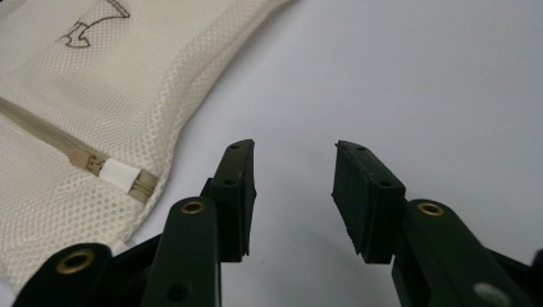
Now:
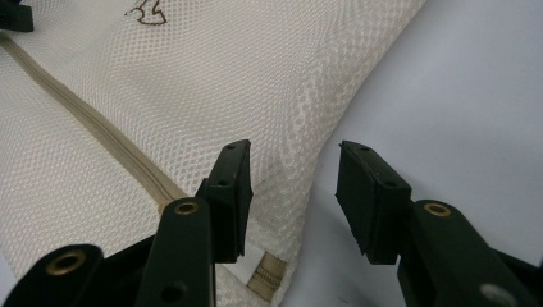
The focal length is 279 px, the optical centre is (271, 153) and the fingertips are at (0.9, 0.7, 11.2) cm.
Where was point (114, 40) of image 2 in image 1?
[44, 58]
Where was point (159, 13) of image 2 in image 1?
[84, 39]
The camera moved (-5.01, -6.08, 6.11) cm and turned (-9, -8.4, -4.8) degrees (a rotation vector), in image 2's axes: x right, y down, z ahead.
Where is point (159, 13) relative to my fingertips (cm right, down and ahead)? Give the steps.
Match in image 1: (84, 39)
Lens distortion: small
With the camera's turn undone = (84, 39) rotated by (9, 8.4, 4.8) degrees = (138, -18)
Disparity in y = -18 - 13 = -31 px
Pixels from centre = -18 - 153 = -171 px
Depth = (focal length · move down - pixels from centre · move ahead) / disparity = (279 · (-6.08) - (-171) · 6.11) / (-31) = (-1696.32 - (-1044.81)) / (-31) = -651.51 / (-31) = 21.0 cm
Right of the camera = (x - centre x) · depth / focal length = (159 - 271) · 21.0 / 279 = -8.4 cm
Down from the camera = (y - centre y) · depth / focal length = (13 - 153) · 21.0 / 279 = -10.5 cm
From the fingertips = (right, down, depth) - fingertips = (-8.4, -10.5, 21.0) - (0.9, 0.7, 11.2) = (-9.3, -11.2, 9.8) cm
Is that point where the fingertips would close? no
